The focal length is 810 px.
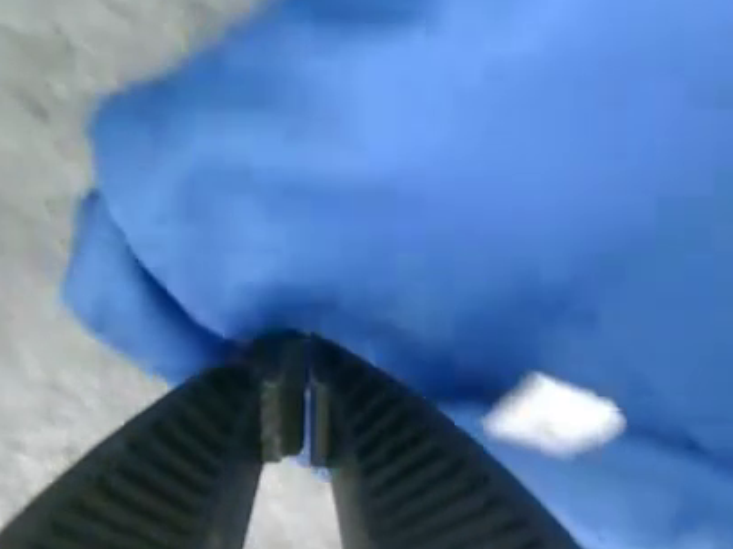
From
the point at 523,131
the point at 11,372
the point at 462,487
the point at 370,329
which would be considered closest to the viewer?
the point at 462,487

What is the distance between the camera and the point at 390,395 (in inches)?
4.59

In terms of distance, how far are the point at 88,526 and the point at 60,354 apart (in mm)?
83

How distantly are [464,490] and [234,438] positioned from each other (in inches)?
1.24

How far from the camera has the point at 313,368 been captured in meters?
0.127

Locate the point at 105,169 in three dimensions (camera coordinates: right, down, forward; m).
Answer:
(-0.041, -0.017, 0.127)

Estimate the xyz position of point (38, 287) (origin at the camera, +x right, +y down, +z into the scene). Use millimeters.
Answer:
(-63, 3, 155)

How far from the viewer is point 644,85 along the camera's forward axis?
0.375 feet

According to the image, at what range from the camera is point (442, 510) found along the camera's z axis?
0.311 ft

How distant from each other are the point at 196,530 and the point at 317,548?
0.111 m

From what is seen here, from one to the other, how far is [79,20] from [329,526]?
12.5 cm

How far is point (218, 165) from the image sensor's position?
123mm

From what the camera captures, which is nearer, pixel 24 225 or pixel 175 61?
pixel 175 61

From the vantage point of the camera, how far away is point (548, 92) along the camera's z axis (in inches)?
4.54

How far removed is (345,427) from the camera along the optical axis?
0.365ft

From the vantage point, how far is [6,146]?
0.137 metres

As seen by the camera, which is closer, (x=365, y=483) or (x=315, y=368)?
(x=365, y=483)

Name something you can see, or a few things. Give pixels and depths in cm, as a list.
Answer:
- blue shirt [575, 151]: 12.1 cm
